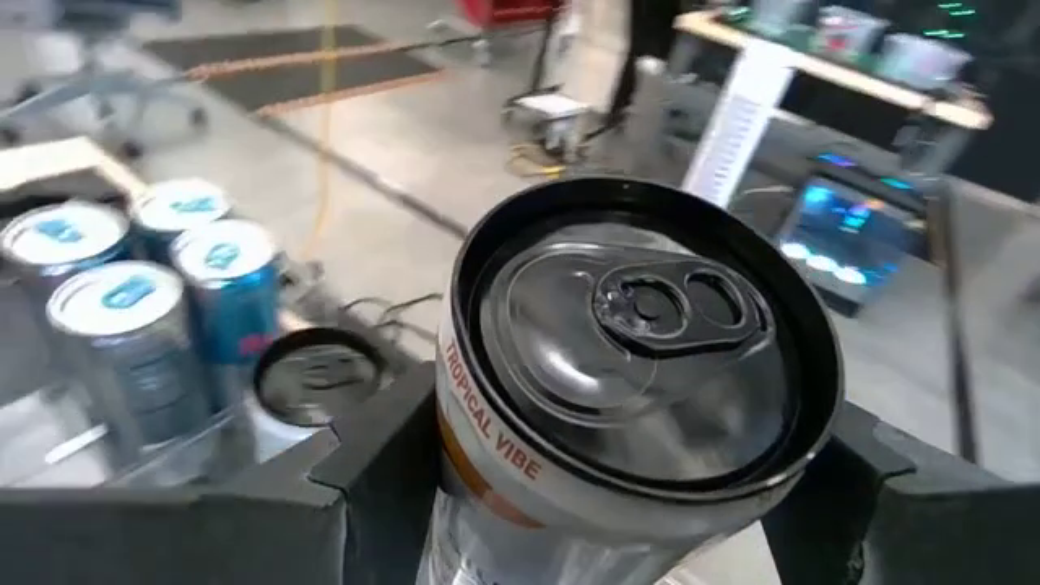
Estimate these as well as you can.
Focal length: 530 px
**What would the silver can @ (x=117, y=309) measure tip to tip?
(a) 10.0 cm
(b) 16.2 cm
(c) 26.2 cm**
(a)

